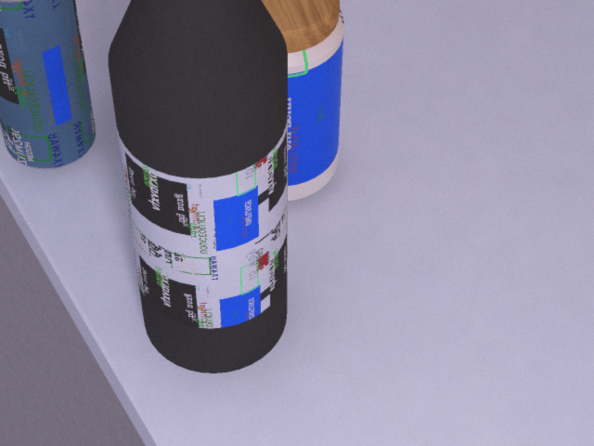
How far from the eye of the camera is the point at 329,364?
684mm

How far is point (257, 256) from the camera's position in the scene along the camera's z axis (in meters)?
0.620

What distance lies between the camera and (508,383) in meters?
0.678

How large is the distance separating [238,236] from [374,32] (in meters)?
0.287

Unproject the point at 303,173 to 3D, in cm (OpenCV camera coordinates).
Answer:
(0.4, -2.7, 73.3)

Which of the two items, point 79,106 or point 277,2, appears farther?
point 79,106

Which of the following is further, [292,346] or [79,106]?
[79,106]

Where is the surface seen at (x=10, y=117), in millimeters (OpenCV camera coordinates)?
(-159, -59, 737)

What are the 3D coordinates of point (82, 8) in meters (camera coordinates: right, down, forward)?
(-0.139, -0.139, 0.859)

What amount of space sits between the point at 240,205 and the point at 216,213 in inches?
0.44

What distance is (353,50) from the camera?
836 mm

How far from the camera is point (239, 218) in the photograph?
1.942 ft

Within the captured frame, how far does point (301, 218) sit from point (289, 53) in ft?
0.377

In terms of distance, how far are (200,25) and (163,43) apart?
0.017 metres

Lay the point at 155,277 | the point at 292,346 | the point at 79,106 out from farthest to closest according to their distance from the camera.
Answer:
the point at 79,106 > the point at 292,346 > the point at 155,277

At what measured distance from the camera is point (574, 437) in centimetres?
65.8

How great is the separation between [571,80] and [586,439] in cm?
25.5

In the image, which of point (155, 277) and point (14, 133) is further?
point (14, 133)

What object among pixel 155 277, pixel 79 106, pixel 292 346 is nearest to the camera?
pixel 155 277

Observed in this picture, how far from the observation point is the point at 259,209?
0.596m

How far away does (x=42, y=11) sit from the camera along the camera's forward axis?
0.678 metres

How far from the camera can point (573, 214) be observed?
29.55 inches

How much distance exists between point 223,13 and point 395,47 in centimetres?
33.0
